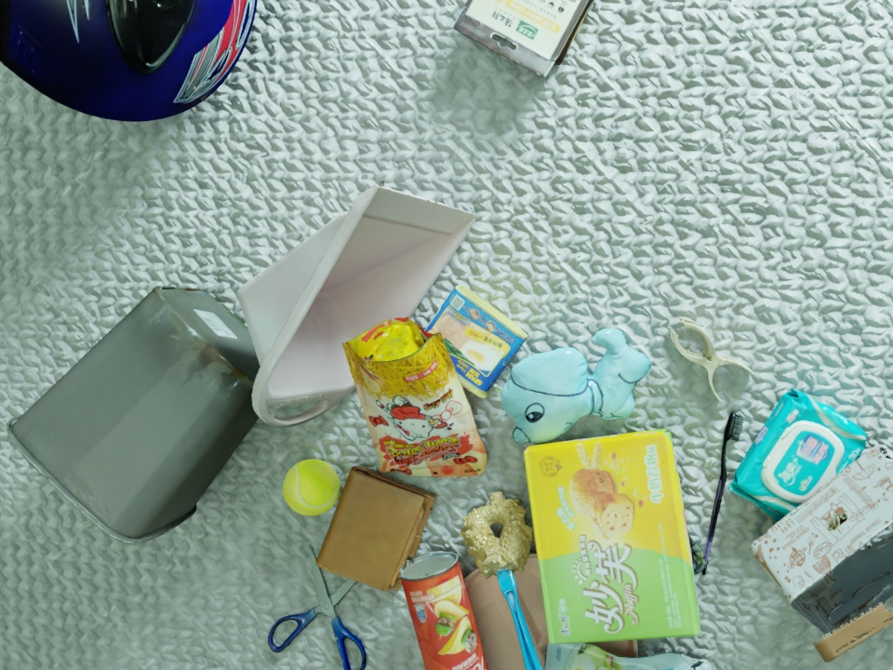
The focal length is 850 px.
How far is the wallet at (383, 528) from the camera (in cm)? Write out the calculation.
Opposite edges: (394, 480), (356, 581)
Physical size parallel to the image plane ≈ 12.7 cm
Apparent size = sqrt((394 - 356)^2 + (581 - 480)^2) = 108 px
Depth = focal length * physical size / apparent size = 850 * 12.7 / 108 = 100.0 cm
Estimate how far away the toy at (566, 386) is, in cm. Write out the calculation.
Opposite edges: (504, 411), (649, 361)
Physical size parallel to the image plane ≈ 16.7 cm
Apparent size = sqrt((649 - 504)^2 + (411 - 361)^2) = 153 px
Depth = focal length * physical size / apparent size = 850 * 16.7 / 153 = 92.8 cm
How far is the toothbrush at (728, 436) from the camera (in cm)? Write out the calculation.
Opposite edges: (738, 413), (700, 572)
Physical size parallel to the image plane ≈ 18.0 cm
Apparent size = sqrt((738 - 700)^2 + (572 - 413)^2) = 163 px
Depth = focal length * physical size / apparent size = 850 * 18.0 / 163 = 93.9 cm
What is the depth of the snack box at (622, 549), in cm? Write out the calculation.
Opposite edges: (597, 437), (625, 639)
Physical size parallel to the image plane ≈ 21.7 cm
Apparent size = sqrt((625 - 597)^2 + (639 - 437)^2) = 204 px
Depth = focal length * physical size / apparent size = 850 * 21.7 / 204 = 90.4 cm
